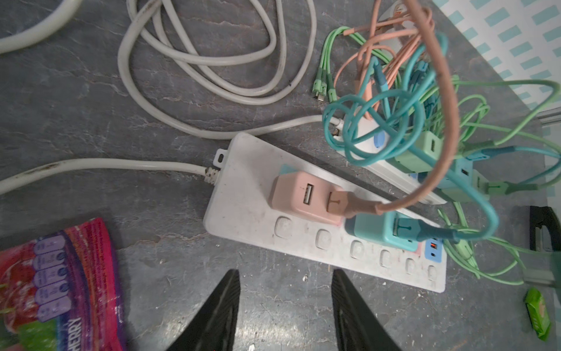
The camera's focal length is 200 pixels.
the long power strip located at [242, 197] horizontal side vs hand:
Left.
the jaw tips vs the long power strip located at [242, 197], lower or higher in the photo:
Lower.
